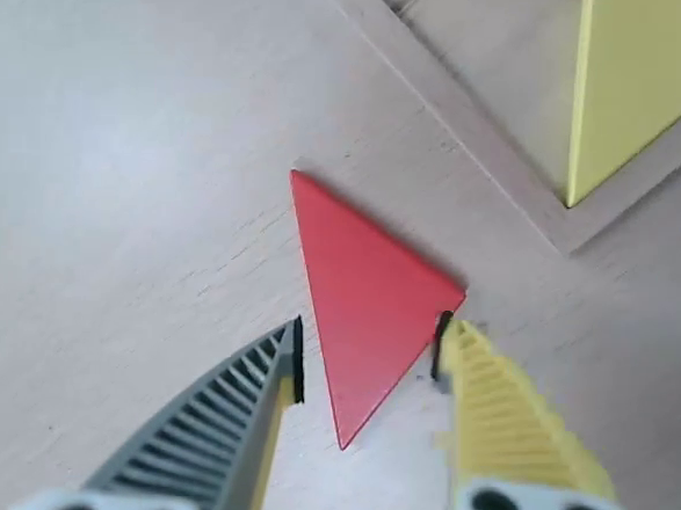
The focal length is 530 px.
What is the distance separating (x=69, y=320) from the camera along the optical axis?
7.94 inches

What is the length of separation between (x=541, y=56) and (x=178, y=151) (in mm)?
120

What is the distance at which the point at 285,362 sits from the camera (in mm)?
112

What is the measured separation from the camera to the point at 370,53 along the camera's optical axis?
0.542 feet

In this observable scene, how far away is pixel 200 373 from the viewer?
0.193 meters

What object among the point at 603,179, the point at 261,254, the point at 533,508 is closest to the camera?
the point at 533,508

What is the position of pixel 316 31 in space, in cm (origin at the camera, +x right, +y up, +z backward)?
(-0.8, 7.1, -16.8)

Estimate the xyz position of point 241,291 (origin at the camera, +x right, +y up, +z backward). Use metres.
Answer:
(-0.035, -0.013, -0.185)

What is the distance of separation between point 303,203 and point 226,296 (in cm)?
4.4

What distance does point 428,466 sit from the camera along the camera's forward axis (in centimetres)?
18.1

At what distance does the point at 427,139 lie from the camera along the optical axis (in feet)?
0.546

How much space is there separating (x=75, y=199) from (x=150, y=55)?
60mm

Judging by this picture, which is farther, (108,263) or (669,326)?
(108,263)

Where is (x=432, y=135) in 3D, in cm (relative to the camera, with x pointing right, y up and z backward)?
(2.9, 3.8, -16.6)

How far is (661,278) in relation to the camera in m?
0.160

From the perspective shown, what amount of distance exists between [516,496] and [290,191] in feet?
0.407

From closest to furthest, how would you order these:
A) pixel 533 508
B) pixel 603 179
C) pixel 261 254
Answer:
pixel 533 508 < pixel 603 179 < pixel 261 254

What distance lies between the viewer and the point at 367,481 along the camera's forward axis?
186mm

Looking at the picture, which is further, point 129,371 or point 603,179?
point 129,371

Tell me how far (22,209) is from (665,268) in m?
0.222

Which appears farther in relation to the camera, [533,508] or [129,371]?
[129,371]

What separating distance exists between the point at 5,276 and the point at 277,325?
0.113m

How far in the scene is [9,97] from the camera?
7.63 inches
